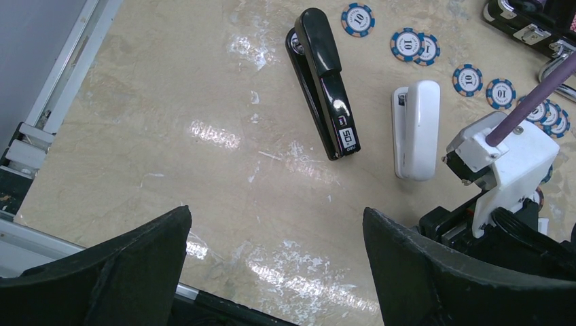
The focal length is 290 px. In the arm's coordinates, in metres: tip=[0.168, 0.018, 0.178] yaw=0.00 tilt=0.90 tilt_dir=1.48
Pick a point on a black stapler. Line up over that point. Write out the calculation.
Black stapler: pixel (310, 44)
Where the gripper would land: (264, 195)
Error right in the image ≈ 0.038 m
Error up in the image ≈ 0.142 m
Image right, in the arm's axes = (cos(yaw), sin(yaw)) = (cos(0.00), sin(0.00)) = (1.000, 0.000)
Image up, in the arm's axes = (-sin(yaw), cos(yaw)) = (0.000, 1.000)
Move = error right × image right + error up × image up = 0.038 × (1.000, 0.000) + 0.142 × (0.000, 1.000) = (0.038, 0.142) m
Goal = tip + move = (0.168, 0.018) + (0.038, 0.142) = (0.206, 0.160) m
Length of the move = √(0.038² + 0.142²) = 0.147 m
Lined up before moving (within 0.02 m)? 0.147 ≥ 0.02, so no
